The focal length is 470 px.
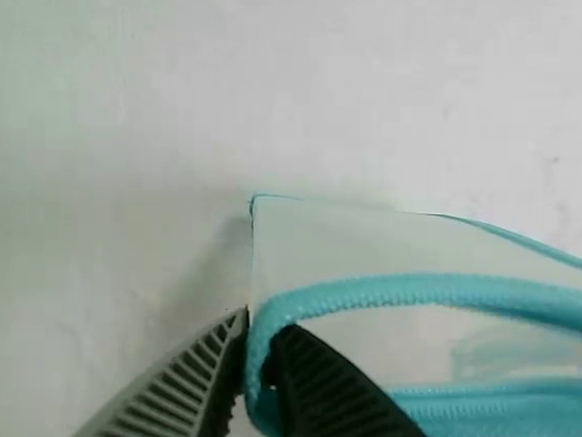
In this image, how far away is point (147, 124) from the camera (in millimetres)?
290

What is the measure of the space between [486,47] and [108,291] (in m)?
0.292

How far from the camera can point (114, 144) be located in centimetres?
28.6

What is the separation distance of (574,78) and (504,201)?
3.88 inches

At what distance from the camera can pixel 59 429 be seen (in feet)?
0.913

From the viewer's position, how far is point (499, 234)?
320 millimetres

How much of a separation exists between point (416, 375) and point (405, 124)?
0.156 m

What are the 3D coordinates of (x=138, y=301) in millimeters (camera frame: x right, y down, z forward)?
(-94, 51, 287)

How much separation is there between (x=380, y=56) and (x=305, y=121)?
0.217ft

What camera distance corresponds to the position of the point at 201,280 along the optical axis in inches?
11.52

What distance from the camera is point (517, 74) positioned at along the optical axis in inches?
12.86

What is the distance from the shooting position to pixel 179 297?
0.290m

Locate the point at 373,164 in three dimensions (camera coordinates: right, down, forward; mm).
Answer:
(54, -35, 311)

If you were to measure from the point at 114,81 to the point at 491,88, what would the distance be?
0.244 metres

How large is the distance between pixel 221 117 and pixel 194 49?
0.149 ft

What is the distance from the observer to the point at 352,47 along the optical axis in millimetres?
310

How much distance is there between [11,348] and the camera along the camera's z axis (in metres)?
0.275

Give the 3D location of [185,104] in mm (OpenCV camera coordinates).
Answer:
(-66, -71, 293)
